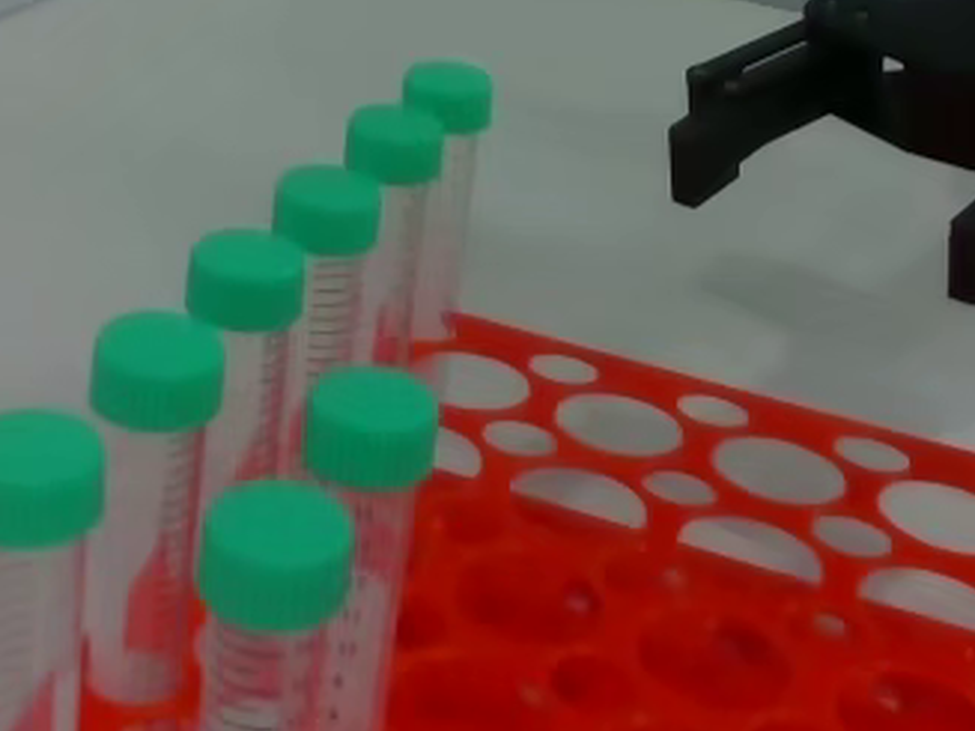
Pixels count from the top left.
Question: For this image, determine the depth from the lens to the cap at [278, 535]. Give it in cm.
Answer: 24.4 cm

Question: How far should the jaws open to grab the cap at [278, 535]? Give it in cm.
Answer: 2.0 cm

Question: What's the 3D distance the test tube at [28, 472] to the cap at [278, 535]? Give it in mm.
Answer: 36 mm

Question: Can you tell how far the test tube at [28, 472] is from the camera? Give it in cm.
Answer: 25.1 cm

